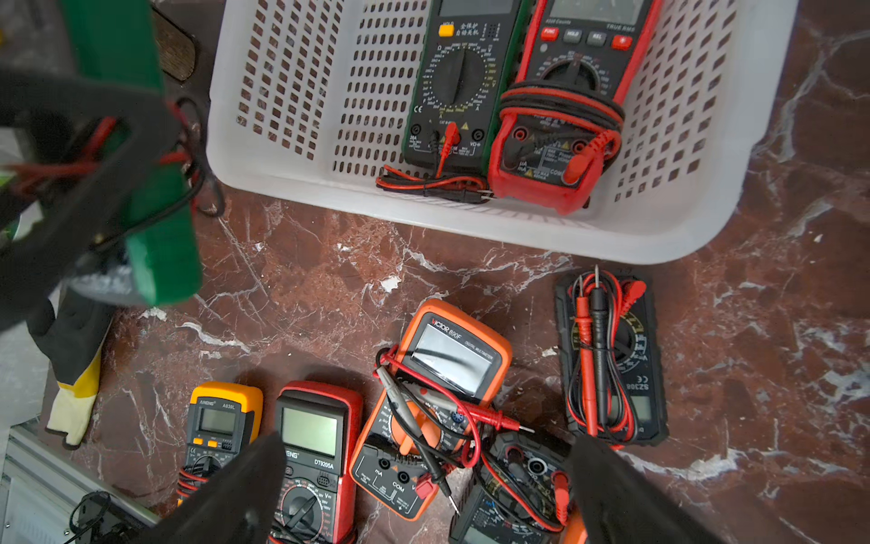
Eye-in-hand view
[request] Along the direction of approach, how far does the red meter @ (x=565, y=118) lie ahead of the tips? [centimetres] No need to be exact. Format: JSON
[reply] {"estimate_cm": 15}
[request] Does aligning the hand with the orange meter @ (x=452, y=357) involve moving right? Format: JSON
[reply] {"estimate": true}
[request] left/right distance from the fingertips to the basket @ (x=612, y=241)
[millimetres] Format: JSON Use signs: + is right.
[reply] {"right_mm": 96}
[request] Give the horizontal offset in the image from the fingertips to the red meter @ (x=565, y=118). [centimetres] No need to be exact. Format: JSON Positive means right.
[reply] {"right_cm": 9}
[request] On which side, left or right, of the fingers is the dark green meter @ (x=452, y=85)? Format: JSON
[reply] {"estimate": "right"}
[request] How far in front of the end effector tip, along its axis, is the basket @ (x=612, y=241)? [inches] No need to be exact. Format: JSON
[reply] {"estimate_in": 3}
